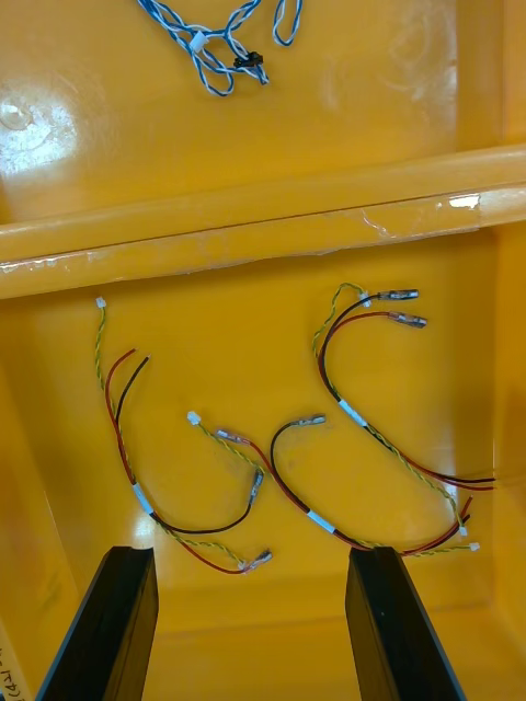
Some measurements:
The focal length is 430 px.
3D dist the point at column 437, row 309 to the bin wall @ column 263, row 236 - 12.9cm
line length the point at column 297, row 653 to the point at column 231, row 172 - 31.9cm
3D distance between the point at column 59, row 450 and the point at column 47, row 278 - 14.1cm
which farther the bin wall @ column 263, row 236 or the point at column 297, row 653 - the point at column 297, row 653
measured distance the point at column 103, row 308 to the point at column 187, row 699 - 26.5cm
